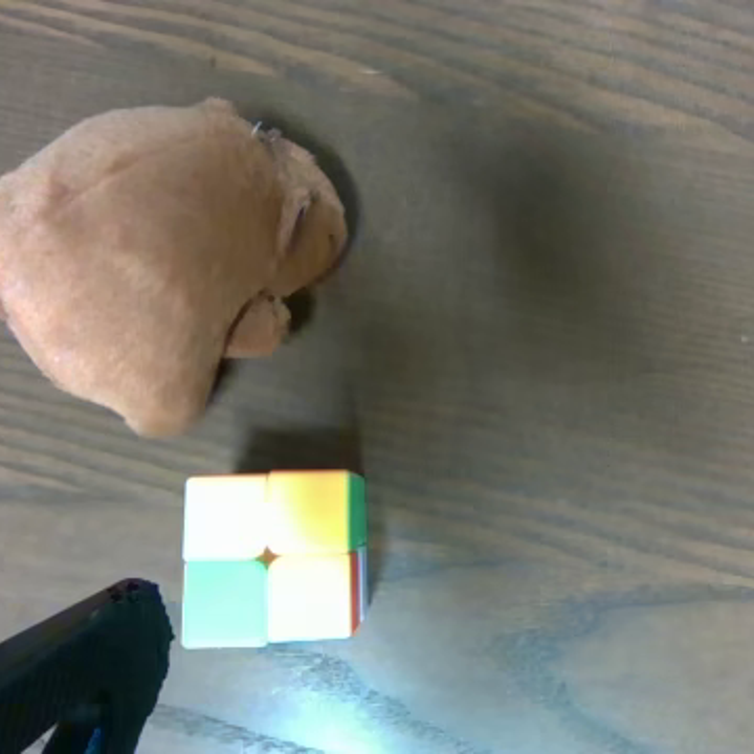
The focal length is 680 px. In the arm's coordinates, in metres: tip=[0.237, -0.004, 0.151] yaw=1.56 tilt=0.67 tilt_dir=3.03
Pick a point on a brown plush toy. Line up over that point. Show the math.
Brown plush toy: pixel (145, 239)
Spot straight below the gripper: (439, 561)
Gap right in the image ~ -0.085 m
Gap up in the image ~ 0.088 m
Image right, in the arm's axes = (cos(yaw), sin(yaw)) = (cos(1.56), sin(1.56)) = (0.011, 1.000)
Image up, in the arm's axes = (-sin(yaw), cos(yaw)) = (-1.000, 0.011)
Move = gap right * image right + gap up * image up = -0.085 * (0.011, 1.000) + 0.088 * (-1.000, 0.011) = (-0.089, -0.084) m
Target = tip + move = (0.237, -0.004) + (-0.089, -0.084) = (0.148, -0.088) m
Length of the move = sqrt((-0.089)**2 + (-0.084)**2) = 0.122 m
Lined up before the move (within 0.02 m)? 0.122 >= 0.02, so no
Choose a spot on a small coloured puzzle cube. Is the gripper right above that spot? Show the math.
Small coloured puzzle cube: pixel (275, 524)
Spot straight below the gripper: (439, 561)
Gap right in the image ~ -0.051 m
Gap up in the image ~ 0.012 m
Image right, in the arm's axes = (cos(yaw), sin(yaw)) = (cos(1.56), sin(1.56)) = (0.011, 1.000)
Image up, in the arm's axes = (-sin(yaw), cos(yaw)) = (-1.000, 0.011)
Move = gap right * image right + gap up * image up = -0.051 * (0.011, 1.000) + 0.012 * (-1.000, 0.011) = (-0.013, -0.051) m
Target = tip + move = (0.237, -0.004) + (-0.013, -0.051) = (0.224, -0.055) m
Length of the move = sqrt((-0.013)**2 + (-0.051)**2) = 0.053 m
Lined up (within 0.02 m)? 0.053 >= 0.02, so no
